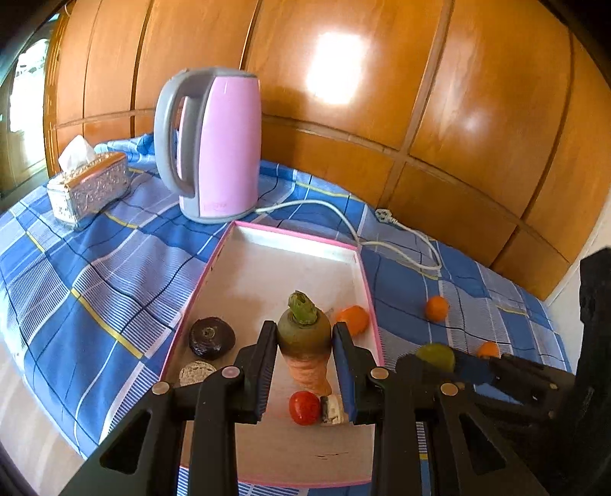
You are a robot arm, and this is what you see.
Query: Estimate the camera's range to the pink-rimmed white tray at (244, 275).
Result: About 28.3 cm from the camera.
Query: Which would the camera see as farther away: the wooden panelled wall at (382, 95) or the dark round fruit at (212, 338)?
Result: The wooden panelled wall is more distant.
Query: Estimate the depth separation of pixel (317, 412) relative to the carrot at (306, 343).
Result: The gap is 5.8 cm.
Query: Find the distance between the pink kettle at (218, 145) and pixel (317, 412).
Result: About 32.9 cm, straight-line.
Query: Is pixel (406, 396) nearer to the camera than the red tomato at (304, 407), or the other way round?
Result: The closer one is pixel (406, 396).
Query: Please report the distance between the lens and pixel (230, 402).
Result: It's about 6.6 cm away.
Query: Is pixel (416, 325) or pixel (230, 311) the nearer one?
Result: Pixel (230, 311) is closest.
